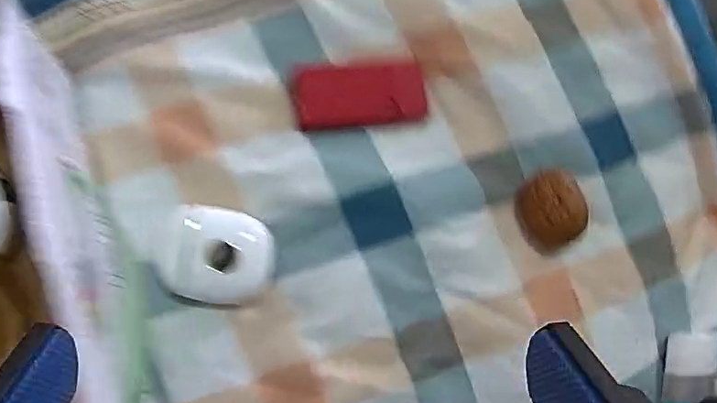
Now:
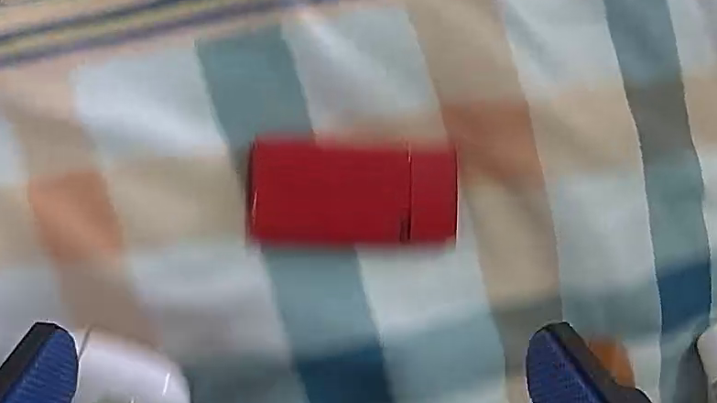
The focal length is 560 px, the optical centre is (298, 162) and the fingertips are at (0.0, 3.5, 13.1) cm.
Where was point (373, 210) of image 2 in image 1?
[373, 102]
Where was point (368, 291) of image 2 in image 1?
[380, 151]
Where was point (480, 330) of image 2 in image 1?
[461, 173]
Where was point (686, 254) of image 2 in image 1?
[598, 109]
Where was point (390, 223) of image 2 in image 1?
[385, 109]
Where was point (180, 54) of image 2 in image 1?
[241, 25]
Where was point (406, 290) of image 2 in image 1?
[404, 148]
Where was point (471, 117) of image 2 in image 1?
[424, 40]
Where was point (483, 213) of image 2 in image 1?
[444, 98]
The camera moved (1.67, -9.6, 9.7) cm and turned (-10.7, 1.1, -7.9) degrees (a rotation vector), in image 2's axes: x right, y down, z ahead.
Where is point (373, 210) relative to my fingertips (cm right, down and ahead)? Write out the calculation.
Match in image 1: (373, 102)
Lens distortion: small
Corrected for the turn = (373, 102) rotated by (10.7, -1.1, 7.9) degrees = (380, 4)
Parallax in y = 4 − 210 = -206 px
Pixels from centre = 4 − 162 = -158 px
Depth = (focal length × move down − pixels from centre × move ahead) / parallax = (560 × (-9.6) − (-158) × 9.7) / (-206) = (-5376 − (-1532.6)) / (-206) = -3843.4 / (-206) = 18.7 cm
Right of the camera = (x − centre x) × depth / focal length = (373 − 298) × 18.7 / 560 = 2.5 cm
Down from the camera = (y − centre y) × depth / focal length = (210 − 162) × 18.7 / 560 = 1.6 cm
From the fingertips = (right, down, depth) − fingertips = (2.5, 1.6, 18.7) − (0.0, 3.5, 13.1) = (2.5, -1.9, 5.6) cm
Between the fingers? no
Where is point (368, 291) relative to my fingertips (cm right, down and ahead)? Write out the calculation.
Match in image 1: (380, 151)
Lens distortion: small
Corrected for the turn = (380, 151) rotated by (10.7, -1.1, 7.9) degrees = (379, 56)
Parallax in y = 56 − 291 = -235 px
Pixels from centre = 56 − 162 = -106 px
Depth = (focal length × move down − pixels from centre × move ahead) / parallax = (560 × (-9.6) − (-106) × 9.7) / (-235) = (-5376 − (-1028.2)) / (-235) = -4347.8 / (-235) = 18.5 cm
Right of the camera ≈ 2.4 cm
Down from the camera ≈ 4.4 cm
From the fingertips = (right, down, depth) − fingertips = (2.4, 4.4, 18.5) − (0.0, 3.5, 13.1) = (2.4, 0.9, 5.4) cm
Between the fingers? no
